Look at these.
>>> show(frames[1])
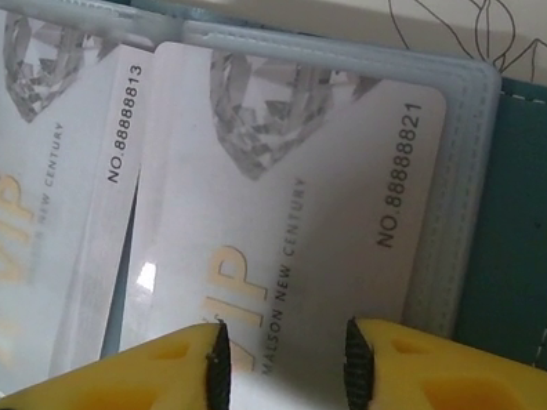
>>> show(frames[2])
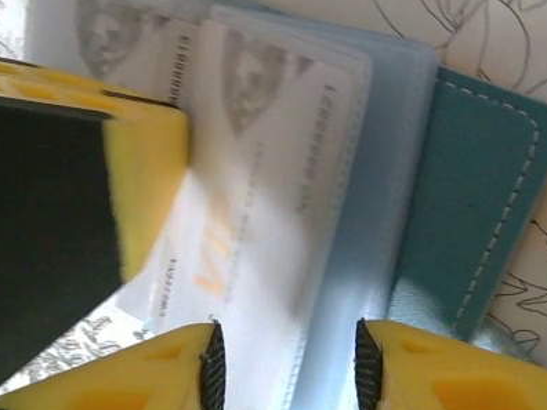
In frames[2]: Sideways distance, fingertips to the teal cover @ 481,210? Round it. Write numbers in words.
three centimetres to the right

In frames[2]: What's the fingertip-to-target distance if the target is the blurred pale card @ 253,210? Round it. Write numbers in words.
three centimetres

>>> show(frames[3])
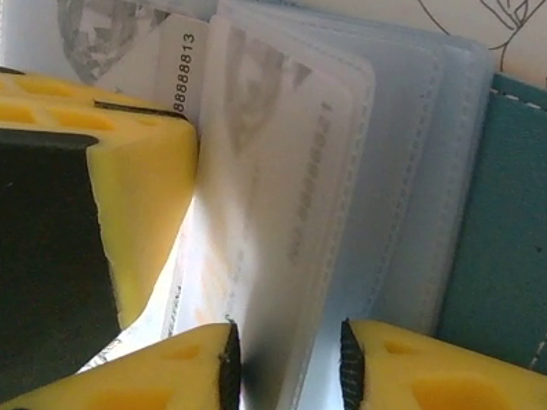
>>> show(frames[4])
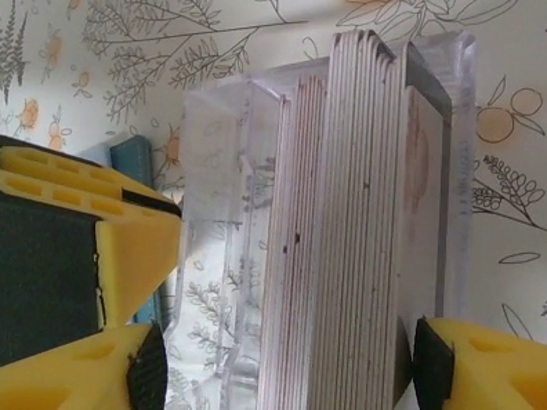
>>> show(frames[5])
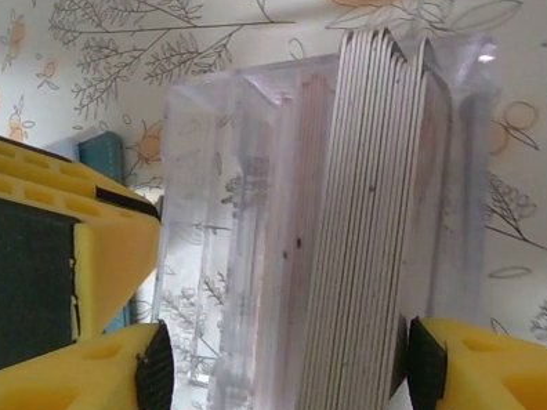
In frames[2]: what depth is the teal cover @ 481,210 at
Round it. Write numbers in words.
ten centimetres

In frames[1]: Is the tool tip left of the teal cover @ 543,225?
yes

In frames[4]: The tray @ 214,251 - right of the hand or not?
no

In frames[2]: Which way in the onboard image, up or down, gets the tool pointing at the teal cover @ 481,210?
up

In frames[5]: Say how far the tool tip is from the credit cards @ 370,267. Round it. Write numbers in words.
two centimetres

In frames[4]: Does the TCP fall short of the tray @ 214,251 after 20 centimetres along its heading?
no

